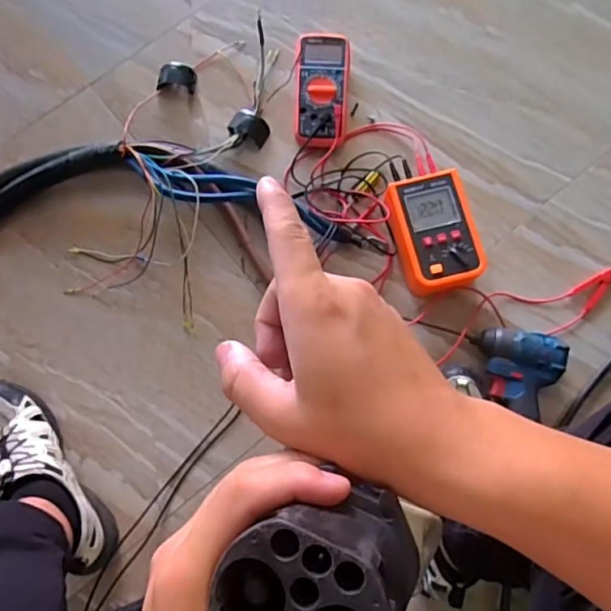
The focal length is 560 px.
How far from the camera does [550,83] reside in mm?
929

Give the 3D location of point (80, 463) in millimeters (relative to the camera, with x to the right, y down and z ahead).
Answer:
(-309, 218, 768)

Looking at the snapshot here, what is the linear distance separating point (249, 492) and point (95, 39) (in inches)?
37.29

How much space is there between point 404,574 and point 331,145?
0.720 metres

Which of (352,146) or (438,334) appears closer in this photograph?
(438,334)

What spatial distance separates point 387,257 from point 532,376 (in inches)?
10.16

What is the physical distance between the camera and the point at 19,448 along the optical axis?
69.1cm

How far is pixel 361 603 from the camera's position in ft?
0.597

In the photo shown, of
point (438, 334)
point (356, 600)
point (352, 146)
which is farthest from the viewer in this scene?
point (352, 146)

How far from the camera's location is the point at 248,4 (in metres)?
0.948

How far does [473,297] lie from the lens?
2.651 ft

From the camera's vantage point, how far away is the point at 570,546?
0.696 feet

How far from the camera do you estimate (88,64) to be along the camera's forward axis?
924mm

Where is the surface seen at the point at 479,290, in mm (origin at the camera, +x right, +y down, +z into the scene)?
(258, -22, 830)

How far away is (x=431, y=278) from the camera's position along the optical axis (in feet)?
2.518

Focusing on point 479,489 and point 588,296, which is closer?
point 479,489

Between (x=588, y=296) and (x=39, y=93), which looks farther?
(x=39, y=93)

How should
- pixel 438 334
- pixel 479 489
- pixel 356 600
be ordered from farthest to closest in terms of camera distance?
1. pixel 438 334
2. pixel 479 489
3. pixel 356 600

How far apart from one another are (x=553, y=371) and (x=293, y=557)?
648 mm

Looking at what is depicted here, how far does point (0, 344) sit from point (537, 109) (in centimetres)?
91.1

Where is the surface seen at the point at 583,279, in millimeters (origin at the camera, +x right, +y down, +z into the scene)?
(409, -38, 823)

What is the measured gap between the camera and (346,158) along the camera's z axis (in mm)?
874

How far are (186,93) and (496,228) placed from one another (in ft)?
1.752
